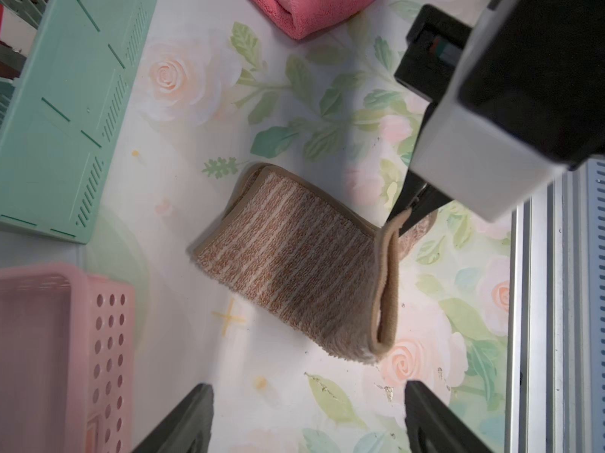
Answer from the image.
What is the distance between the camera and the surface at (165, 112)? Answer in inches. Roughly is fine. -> Estimated at 10 in.
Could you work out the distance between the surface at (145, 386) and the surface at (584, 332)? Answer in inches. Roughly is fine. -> That's roughly 17 in.
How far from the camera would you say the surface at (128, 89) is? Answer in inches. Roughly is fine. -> Its depth is about 10 in.
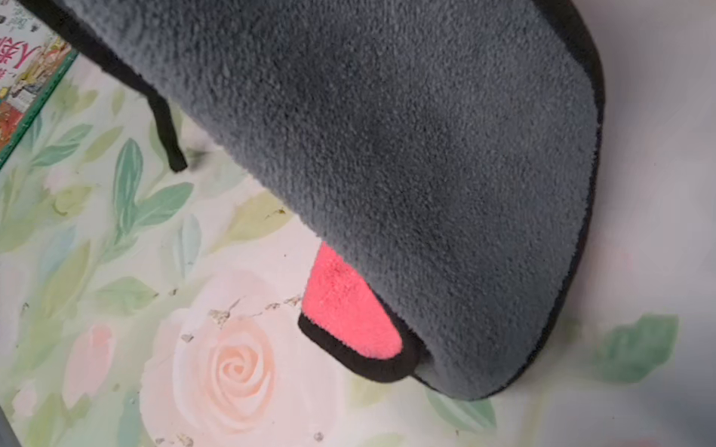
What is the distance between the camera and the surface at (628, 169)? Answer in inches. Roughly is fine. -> Estimated at 8 in.
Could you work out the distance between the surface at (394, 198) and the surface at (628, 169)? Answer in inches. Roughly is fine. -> That's roughly 5 in.
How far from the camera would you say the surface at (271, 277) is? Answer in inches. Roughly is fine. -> Its depth is about 10 in.
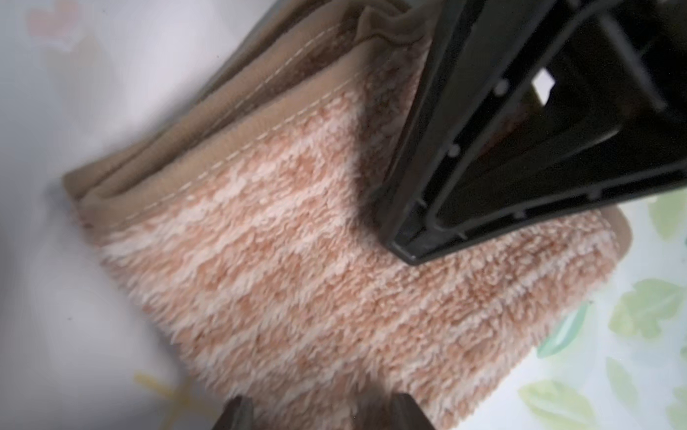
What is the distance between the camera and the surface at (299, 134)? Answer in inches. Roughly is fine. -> Estimated at 4 in.
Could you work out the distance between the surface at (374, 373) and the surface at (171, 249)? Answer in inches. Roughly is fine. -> That's roughly 3 in.
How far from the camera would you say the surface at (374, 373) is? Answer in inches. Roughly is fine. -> Its depth is about 4 in.
